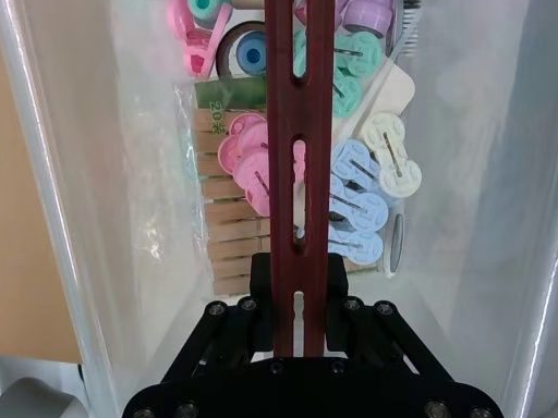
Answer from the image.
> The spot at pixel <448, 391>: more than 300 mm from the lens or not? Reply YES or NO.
NO
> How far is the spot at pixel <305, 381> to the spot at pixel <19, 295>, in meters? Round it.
They're about 0.47 m apart.
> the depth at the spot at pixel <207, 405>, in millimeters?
It's about 109 mm away.
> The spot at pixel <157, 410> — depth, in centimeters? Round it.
It's about 11 cm away.
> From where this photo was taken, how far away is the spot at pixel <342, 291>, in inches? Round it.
Somewhere near 6 in.
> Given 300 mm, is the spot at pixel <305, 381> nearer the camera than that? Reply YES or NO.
YES
